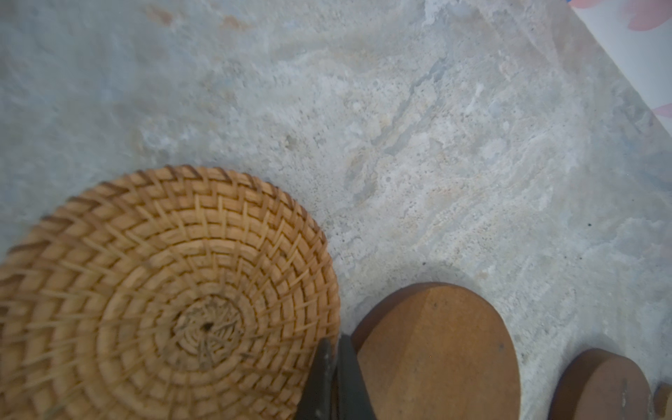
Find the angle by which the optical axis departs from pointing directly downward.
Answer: Approx. 21°.
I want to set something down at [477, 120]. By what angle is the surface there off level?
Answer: Approx. 0°.
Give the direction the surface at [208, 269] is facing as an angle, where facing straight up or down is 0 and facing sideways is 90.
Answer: Approx. 9°.
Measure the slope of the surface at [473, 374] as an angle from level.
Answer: Approx. 0°.
